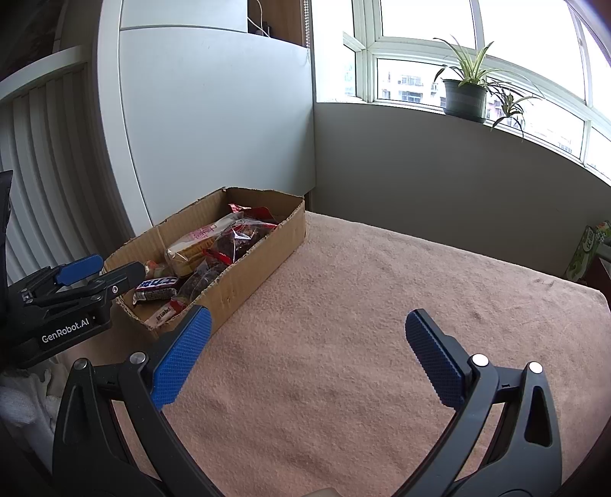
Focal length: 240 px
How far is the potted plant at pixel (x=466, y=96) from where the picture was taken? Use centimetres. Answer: 47.2
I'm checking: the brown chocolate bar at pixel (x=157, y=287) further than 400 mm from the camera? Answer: nope
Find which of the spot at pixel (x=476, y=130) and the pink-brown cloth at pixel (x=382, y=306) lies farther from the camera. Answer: spot at pixel (x=476, y=130)
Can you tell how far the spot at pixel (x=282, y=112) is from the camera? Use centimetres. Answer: 58.7
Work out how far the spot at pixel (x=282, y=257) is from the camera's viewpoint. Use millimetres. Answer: 302
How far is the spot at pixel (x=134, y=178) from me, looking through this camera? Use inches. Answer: 11.2
